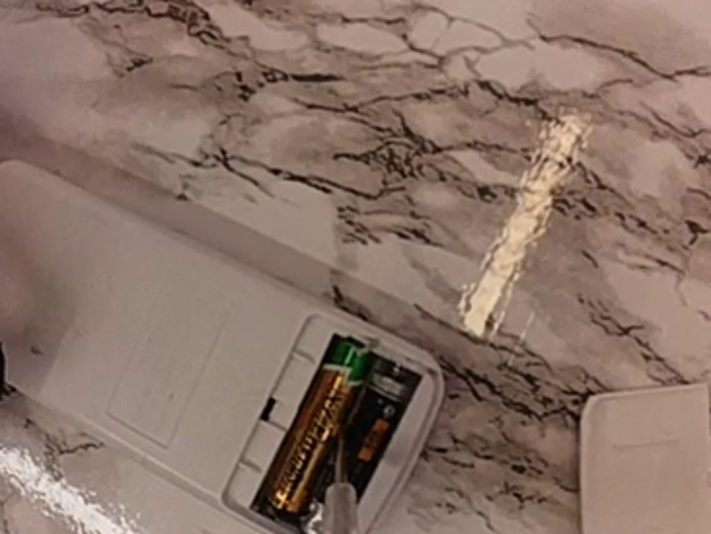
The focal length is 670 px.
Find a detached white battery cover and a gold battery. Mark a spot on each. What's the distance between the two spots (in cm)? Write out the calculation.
Detached white battery cover: at (645, 458), depth ≈ 14.7 cm
Gold battery: at (291, 478), depth ≈ 15.0 cm
Difference across the image ≈ 8.5 cm
Depth difference = 15.0 - 14.7 = 0.3 cm
Total distance = sqrt(difference across the image^2 + depth difference^2) = sqrt(8.5^2 + 0.3^2) = 8.5 cm
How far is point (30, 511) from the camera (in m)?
0.18
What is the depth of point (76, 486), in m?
0.17
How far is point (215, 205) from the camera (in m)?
0.17
